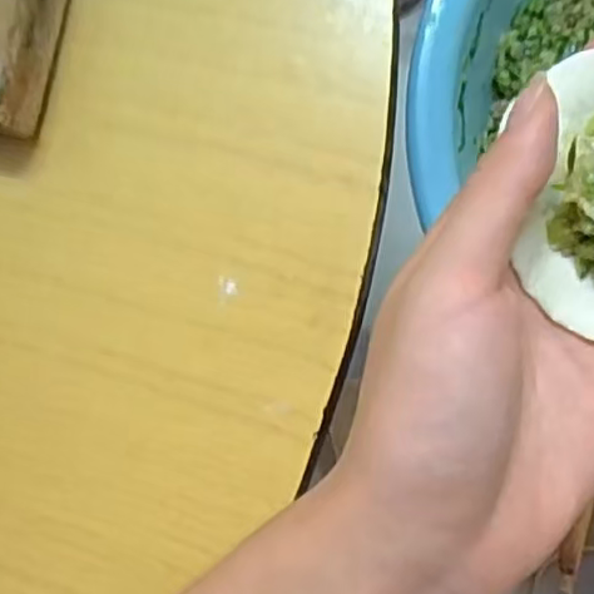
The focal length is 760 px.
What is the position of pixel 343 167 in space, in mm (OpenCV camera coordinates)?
(15, -42, 243)

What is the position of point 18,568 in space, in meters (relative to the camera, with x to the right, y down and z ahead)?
(-0.094, 0.091, 0.260)

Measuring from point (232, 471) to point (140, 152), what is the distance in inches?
4.36

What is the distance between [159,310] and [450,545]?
12.5cm

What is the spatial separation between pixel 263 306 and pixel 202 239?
0.031m

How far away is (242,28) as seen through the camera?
10.07 inches

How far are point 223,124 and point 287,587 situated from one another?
0.146m

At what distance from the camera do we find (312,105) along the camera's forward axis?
247 millimetres

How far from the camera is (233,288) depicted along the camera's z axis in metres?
0.250

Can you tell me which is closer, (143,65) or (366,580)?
(366,580)

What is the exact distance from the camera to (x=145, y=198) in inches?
10.15

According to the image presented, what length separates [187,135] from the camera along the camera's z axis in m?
0.254

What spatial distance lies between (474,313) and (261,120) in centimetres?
11.3

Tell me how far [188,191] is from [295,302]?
0.172 ft

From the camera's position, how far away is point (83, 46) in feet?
0.870

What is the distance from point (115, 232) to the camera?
26.1cm

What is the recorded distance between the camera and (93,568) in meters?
0.256

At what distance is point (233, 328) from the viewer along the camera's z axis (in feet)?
0.816

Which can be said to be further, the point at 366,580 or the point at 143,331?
the point at 143,331

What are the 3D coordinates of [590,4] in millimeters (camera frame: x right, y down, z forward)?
(158, -158, 400)
